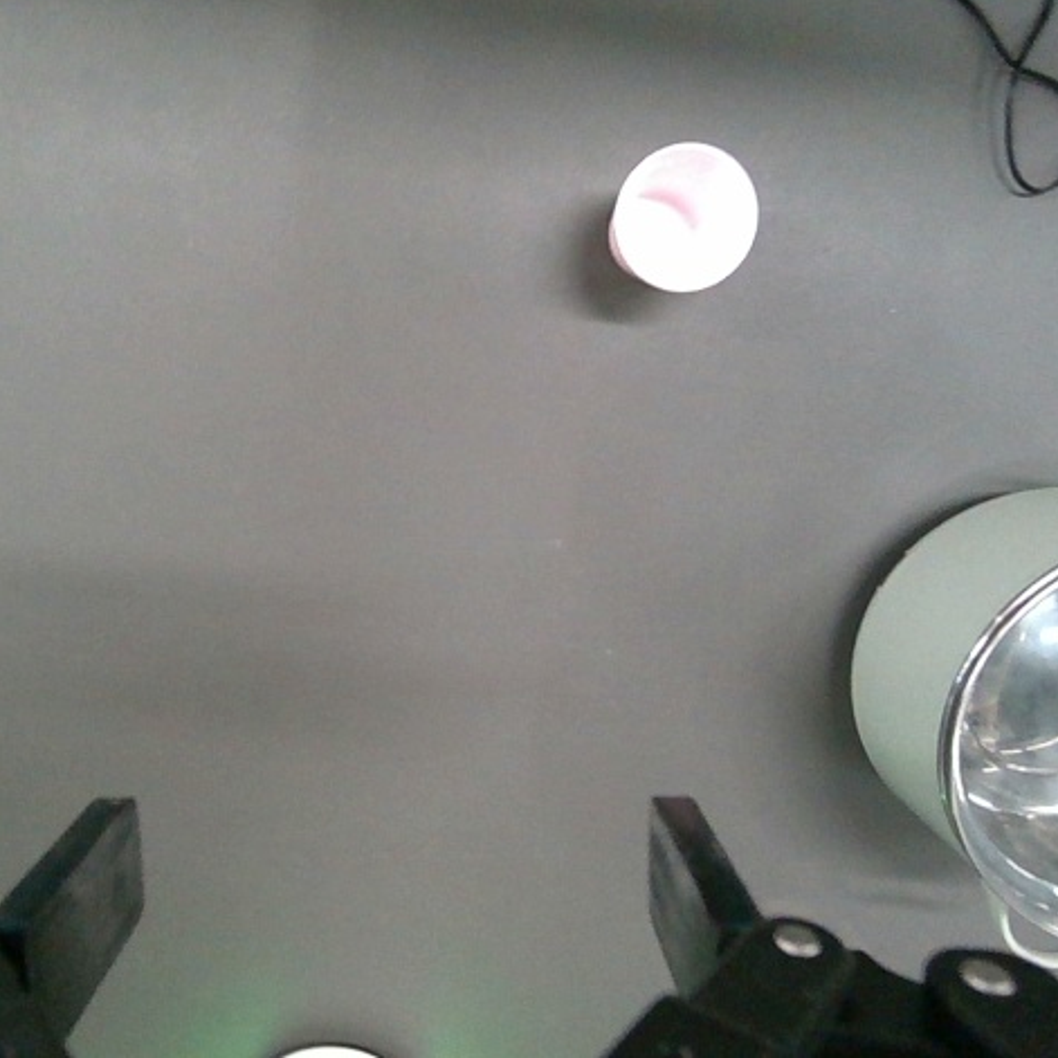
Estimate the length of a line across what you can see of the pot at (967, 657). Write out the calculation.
Real size ≈ 24.1 cm
Edges: (999, 497), (999, 906)
Size in the image = 906 - 497 = 409 px
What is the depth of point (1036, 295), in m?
0.548
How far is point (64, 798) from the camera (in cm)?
62.8
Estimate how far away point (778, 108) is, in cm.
53.1
